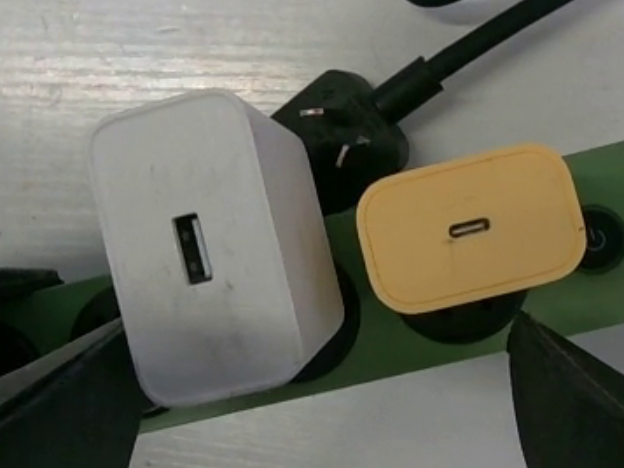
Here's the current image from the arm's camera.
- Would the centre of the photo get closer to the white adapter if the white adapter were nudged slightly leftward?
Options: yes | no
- no
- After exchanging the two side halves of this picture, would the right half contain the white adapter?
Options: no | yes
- yes
